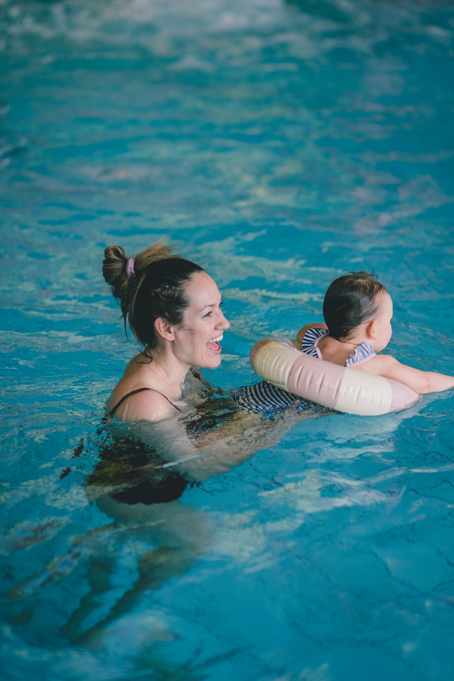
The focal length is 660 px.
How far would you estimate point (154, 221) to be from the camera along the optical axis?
6.64 m

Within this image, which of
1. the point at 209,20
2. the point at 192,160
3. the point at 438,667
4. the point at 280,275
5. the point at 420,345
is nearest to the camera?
the point at 438,667

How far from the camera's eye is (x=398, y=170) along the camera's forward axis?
766cm

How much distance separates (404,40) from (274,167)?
6353 mm

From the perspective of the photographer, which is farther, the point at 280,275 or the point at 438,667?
the point at 280,275

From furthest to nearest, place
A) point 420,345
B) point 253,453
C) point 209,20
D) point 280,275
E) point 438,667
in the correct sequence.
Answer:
point 209,20, point 280,275, point 420,345, point 253,453, point 438,667

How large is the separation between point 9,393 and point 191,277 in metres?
1.59

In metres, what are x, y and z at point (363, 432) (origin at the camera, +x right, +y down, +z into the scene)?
(0.73, 0.49, 3.55)

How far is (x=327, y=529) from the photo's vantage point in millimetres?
2946

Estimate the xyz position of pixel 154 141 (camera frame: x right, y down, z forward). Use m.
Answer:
(-0.94, -2.59, 8.64)

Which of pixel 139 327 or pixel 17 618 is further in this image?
pixel 139 327

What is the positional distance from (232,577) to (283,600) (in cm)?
22

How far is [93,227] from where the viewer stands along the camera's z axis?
256 inches

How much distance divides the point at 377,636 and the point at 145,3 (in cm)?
1705

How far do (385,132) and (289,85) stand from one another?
107 inches

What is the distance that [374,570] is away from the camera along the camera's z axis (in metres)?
2.75

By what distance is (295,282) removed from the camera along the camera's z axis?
5554 mm

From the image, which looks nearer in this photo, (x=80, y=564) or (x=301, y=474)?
(x=80, y=564)

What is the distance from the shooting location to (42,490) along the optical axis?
3100 millimetres

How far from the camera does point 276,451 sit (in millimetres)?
3406

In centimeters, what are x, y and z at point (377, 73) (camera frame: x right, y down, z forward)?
(251, -446, 1112)

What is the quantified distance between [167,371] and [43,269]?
2.84 meters

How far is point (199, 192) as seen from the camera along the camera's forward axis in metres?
7.32
